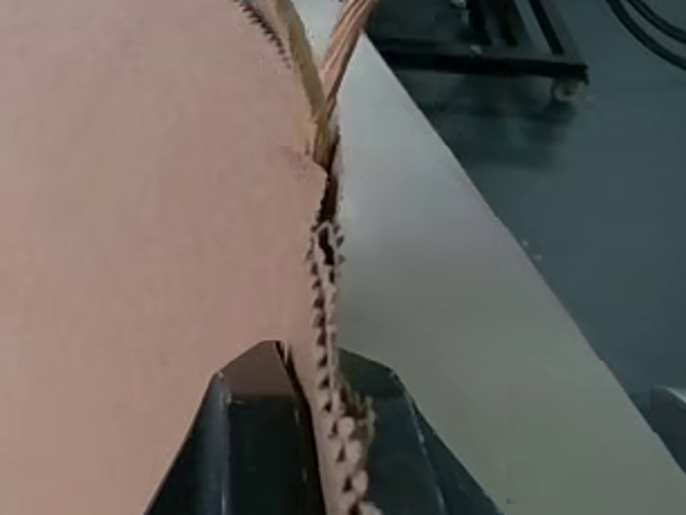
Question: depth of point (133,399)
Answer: about 4.4 in

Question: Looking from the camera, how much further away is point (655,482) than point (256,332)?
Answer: about 5.8 in

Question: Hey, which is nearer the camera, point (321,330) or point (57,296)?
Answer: point (321,330)

